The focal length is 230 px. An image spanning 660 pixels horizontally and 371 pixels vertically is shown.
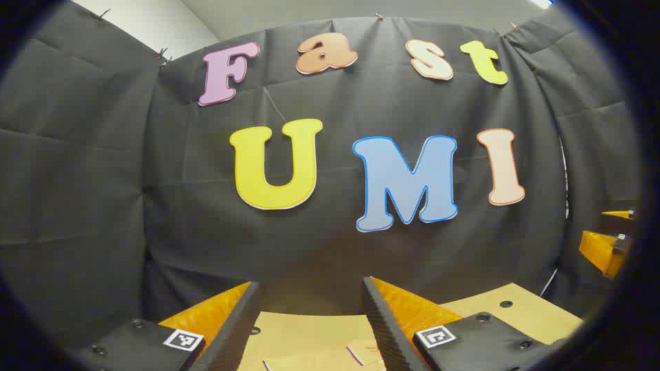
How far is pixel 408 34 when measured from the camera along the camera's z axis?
0.872 meters

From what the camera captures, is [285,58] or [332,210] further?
[285,58]

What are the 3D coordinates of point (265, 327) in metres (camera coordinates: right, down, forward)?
(-0.216, 0.588, 0.626)

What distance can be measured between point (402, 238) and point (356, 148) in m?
0.401

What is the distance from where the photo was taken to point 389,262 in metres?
0.739

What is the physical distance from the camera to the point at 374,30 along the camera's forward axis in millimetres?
934

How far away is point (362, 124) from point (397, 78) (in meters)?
0.315

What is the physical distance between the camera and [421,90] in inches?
32.24

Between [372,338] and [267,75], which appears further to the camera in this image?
[267,75]

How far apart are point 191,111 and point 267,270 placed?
0.985 m

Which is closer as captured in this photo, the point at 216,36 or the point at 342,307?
the point at 342,307

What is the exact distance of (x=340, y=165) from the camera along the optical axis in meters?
0.801

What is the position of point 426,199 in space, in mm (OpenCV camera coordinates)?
(356, 60, 758)

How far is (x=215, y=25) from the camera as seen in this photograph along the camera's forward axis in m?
2.330

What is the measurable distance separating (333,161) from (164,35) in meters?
2.602

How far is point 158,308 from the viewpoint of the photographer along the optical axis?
0.706m

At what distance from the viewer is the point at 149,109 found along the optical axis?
96.2 cm

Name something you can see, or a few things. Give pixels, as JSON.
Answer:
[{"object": "smooth matt table", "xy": [531, 310]}]
